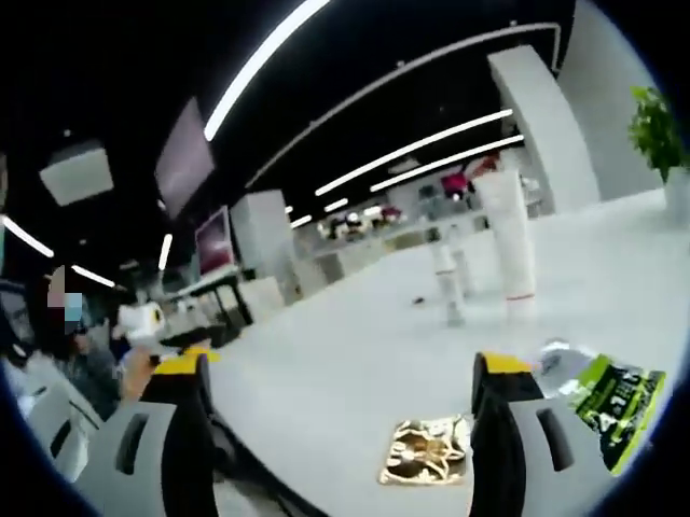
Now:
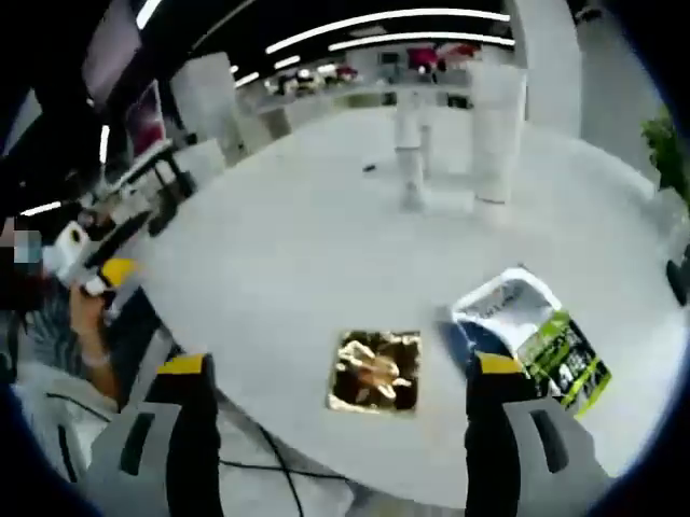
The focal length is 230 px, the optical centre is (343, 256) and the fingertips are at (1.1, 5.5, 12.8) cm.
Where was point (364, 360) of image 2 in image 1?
[419, 442]
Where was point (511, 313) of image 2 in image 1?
[551, 377]
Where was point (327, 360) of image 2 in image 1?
[382, 446]
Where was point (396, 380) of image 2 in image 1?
[448, 455]
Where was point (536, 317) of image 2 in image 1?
[576, 372]
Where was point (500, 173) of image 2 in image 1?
[524, 268]
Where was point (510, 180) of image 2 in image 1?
[534, 272]
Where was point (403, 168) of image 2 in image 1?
[445, 293]
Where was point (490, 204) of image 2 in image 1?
[520, 300]
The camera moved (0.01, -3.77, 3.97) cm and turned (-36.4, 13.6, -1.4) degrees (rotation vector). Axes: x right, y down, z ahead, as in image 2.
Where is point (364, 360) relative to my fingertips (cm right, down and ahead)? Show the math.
Match in image 1: (419, 442)
Lens distortion: too large to triangulate
Depth by eye ≈ 15.7 cm
Right of the camera ≈ 1.6 cm
Down from the camera ≈ 7.6 cm
Offset = (right, down, depth) - fingertips = (1.6, 7.6, 15.7) - (1.1, 5.5, 12.8) = (0.5, 2.1, 2.9) cm
Would the fingertips close on that exact spot? no
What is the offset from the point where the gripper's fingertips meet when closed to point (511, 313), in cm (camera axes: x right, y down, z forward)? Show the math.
Match in image 1: (551, 377)
Lens distortion: too large to triangulate
Depth by eye ≈ 14.6 cm
Right of the camera ≈ 13.7 cm
Down from the camera ≈ 4.7 cm
Offset = (right, down, depth) - fingertips = (13.7, 4.7, 14.6) - (1.1, 5.5, 12.8) = (12.6, -0.8, 1.8) cm
Would the fingertips close on that exact spot? no
